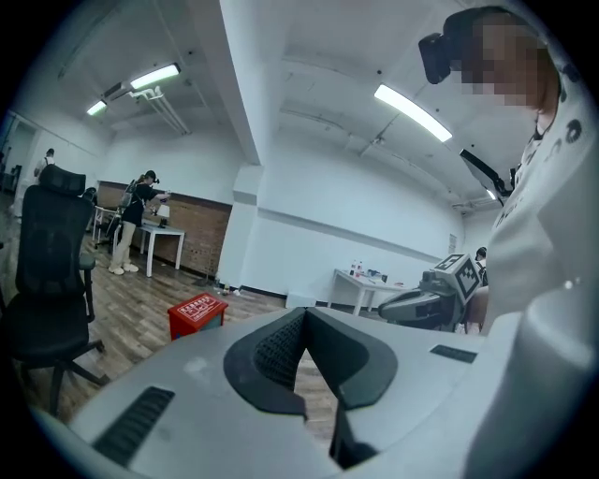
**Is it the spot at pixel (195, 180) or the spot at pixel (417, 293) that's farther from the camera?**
the spot at pixel (195, 180)

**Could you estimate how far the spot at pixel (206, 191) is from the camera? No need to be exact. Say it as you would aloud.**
two hundred twenty-five centimetres

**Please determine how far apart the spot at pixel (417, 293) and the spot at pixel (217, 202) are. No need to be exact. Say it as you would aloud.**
two hundred eighty-three centimetres

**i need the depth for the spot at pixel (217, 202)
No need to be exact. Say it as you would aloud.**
two hundred thirty centimetres

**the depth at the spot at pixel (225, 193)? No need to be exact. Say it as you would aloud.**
two hundred twenty-nine centimetres

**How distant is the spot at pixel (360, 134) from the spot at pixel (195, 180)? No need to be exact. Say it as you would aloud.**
three hundred seventeen centimetres

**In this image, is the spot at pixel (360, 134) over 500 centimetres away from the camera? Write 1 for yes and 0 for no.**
0

